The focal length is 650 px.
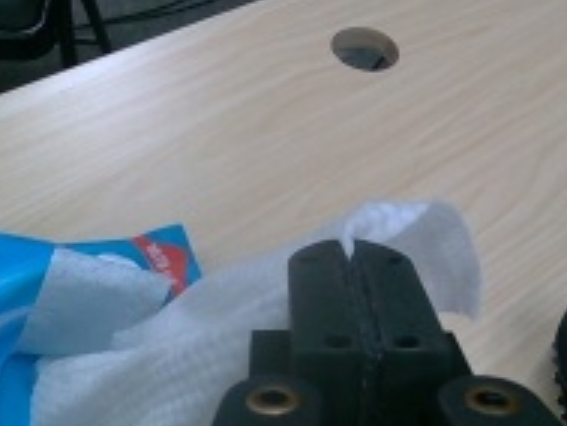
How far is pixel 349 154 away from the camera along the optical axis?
0.407 m

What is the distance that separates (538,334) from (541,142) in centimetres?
14.8

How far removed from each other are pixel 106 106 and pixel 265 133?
0.100 metres

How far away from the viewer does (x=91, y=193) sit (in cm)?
36.6

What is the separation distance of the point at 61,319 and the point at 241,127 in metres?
0.230

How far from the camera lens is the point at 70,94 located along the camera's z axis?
413 mm

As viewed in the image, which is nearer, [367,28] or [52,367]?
[52,367]

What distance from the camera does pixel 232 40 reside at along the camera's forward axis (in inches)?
18.28

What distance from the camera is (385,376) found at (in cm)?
7.8

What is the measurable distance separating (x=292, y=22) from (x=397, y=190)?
0.167 m

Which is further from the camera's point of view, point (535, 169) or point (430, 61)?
point (430, 61)

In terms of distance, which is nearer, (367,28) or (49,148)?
(49,148)

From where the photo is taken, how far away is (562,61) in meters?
0.491

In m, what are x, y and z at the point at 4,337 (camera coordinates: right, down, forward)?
(-0.095, 0.043, 0.219)

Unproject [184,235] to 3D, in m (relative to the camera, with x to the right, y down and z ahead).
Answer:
(-0.044, 0.010, 0.290)

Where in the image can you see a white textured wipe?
(247, 331)

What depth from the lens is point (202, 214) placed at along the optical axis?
0.366 meters

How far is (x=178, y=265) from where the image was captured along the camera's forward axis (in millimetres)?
276
